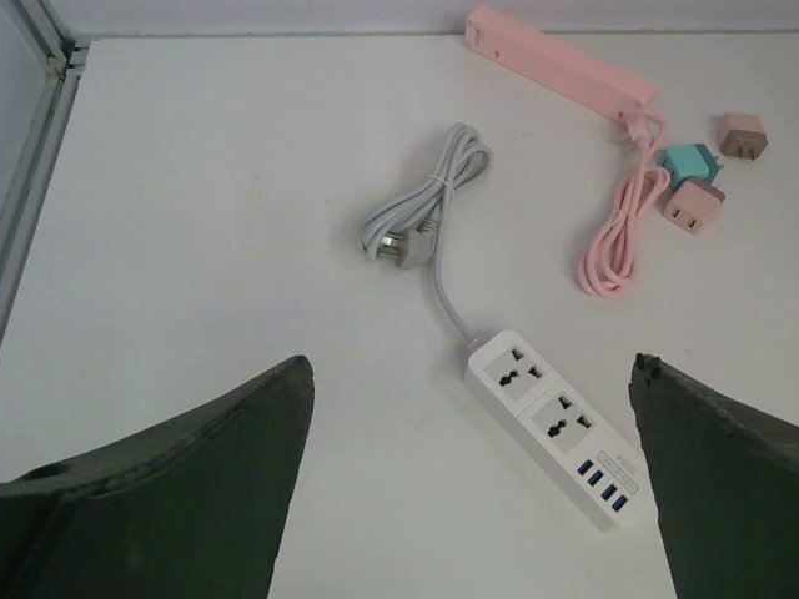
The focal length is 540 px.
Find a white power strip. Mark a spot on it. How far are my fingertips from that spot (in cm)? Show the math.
Where the fingertips would meet: at (471, 365), depth ≈ 14.9 cm
White power strip: at (593, 464), depth ≈ 36.2 cm
Ahead = object depth - fingertip depth = 36.2 - 14.9 = 21.3 cm
Right of the fingertips ≈ 8.0 cm
Down from the fingertips ≈ 9.3 cm
Distance = √(ahead² + right² + down²) = √(21.3² + 8.0² + 9.3²) = 24.6 cm
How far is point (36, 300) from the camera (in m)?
0.414
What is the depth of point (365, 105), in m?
0.563
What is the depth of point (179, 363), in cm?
39.9
